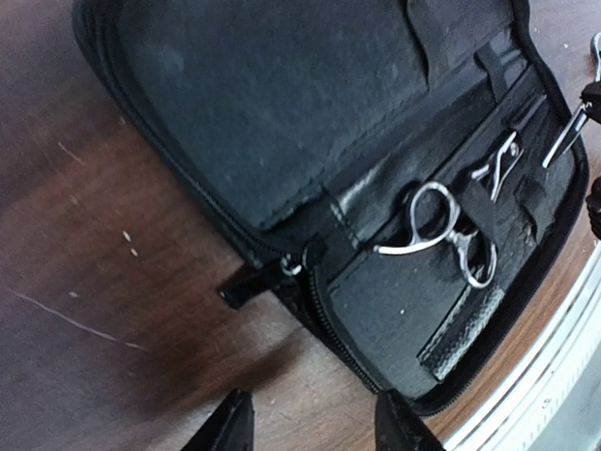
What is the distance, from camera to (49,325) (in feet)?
0.29

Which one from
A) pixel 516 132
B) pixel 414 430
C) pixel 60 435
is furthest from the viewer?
pixel 516 132

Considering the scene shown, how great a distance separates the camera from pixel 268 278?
0.360 ft

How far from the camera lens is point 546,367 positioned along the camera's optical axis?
196mm

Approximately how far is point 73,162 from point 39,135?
18 mm

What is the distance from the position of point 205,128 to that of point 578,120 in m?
0.23

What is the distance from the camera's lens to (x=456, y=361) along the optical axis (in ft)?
0.47

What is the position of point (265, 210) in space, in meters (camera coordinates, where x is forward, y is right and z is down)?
(0.102, -0.011, -0.005)

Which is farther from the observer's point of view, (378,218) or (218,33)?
(378,218)

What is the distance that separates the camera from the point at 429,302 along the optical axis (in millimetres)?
133

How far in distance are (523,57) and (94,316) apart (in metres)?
0.26

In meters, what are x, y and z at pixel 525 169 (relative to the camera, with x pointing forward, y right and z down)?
(0.153, 0.128, -0.033)

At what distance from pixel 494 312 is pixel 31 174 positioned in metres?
0.21

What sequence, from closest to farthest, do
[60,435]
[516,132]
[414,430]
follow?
[414,430]
[60,435]
[516,132]

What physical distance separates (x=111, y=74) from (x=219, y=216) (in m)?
0.05

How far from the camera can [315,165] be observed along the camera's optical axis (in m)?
0.11

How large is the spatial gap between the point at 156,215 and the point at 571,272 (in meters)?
0.29

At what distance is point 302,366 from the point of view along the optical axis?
12.1 cm

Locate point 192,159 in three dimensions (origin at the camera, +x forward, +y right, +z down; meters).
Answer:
(0.083, -0.029, -0.018)

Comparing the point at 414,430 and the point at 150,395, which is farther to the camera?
the point at 150,395

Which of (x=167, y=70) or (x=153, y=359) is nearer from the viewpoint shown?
(x=167, y=70)

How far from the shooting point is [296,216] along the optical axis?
0.11m

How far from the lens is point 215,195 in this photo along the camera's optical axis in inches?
3.47
